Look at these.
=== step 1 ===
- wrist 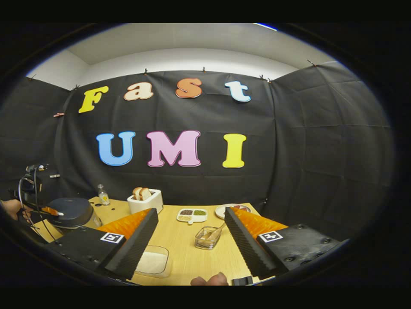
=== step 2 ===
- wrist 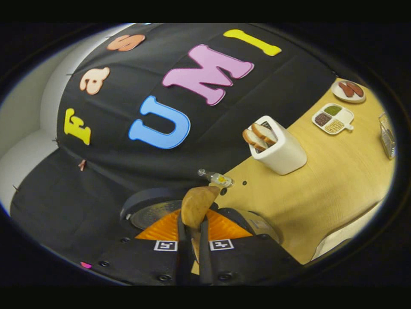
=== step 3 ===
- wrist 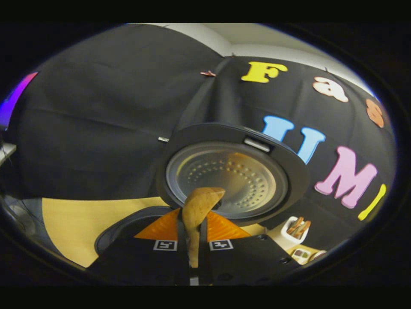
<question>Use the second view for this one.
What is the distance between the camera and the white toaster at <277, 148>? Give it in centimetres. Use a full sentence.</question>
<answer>The white toaster at <277, 148> is at a depth of 30.3 cm.</answer>
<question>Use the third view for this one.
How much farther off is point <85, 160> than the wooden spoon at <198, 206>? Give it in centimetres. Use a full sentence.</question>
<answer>The distance from the camera to point <85, 160> exceeds that to the wooden spoon at <198, 206> by 19.3 cm.</answer>
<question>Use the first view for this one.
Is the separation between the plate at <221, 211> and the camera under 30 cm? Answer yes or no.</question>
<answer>No.</answer>
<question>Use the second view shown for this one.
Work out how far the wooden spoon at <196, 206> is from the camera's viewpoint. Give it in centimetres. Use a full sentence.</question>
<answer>The scene depth at the wooden spoon at <196, 206> is 11.2 cm.</answer>
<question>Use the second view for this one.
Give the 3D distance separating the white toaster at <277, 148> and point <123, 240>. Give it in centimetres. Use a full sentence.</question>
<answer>A string stretched from the white toaster at <277, 148> to point <123, 240> would measure 36.3 cm.</answer>
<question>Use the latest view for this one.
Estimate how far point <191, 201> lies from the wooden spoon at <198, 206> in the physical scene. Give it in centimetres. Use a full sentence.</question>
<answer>The distance separating the wooden spoon at <198, 206> and point <191, 201> is roughly 0.8 cm.</answer>
